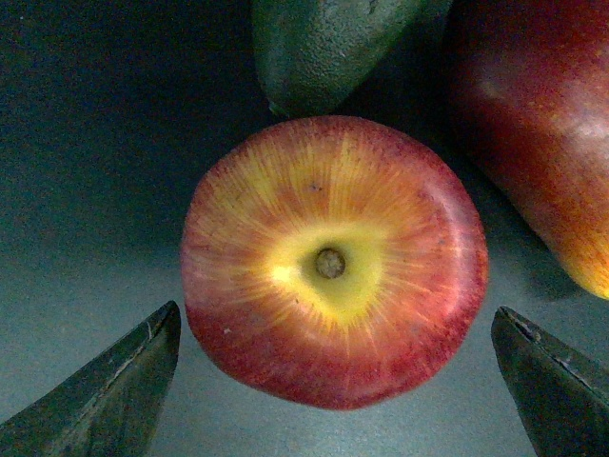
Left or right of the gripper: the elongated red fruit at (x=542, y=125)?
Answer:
My answer: right.
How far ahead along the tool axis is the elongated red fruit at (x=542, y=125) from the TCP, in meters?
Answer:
0.030 m or so.
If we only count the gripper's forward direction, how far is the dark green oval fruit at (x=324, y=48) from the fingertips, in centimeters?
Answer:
Estimated 4.0 cm.
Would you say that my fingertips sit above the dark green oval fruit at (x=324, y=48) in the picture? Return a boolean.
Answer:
False.
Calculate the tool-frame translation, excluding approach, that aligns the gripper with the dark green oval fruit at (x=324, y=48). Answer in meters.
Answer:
Go 0.003 m left and 0.062 m up.
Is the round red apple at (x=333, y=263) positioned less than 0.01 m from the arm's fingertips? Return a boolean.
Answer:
false
